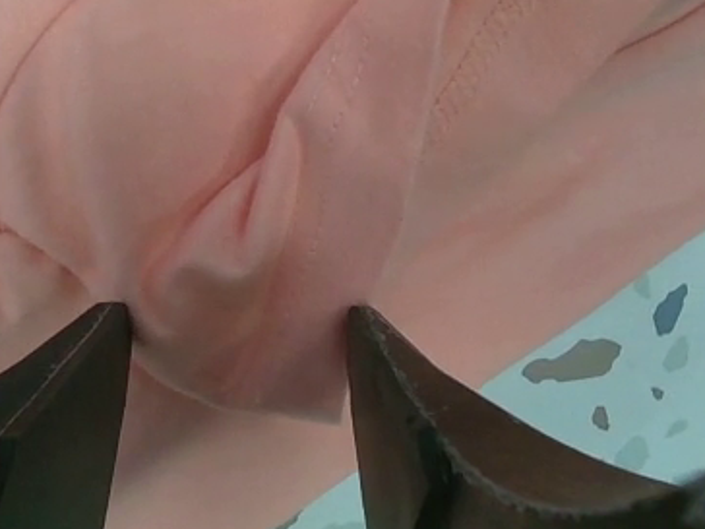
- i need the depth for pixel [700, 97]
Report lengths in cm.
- 21.3 cm
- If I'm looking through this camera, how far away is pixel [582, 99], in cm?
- 19.8 cm
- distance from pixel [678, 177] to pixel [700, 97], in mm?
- 22 mm
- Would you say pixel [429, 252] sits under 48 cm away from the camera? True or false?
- True
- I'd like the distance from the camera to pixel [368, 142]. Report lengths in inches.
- 5.7 in
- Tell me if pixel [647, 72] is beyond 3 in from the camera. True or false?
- True
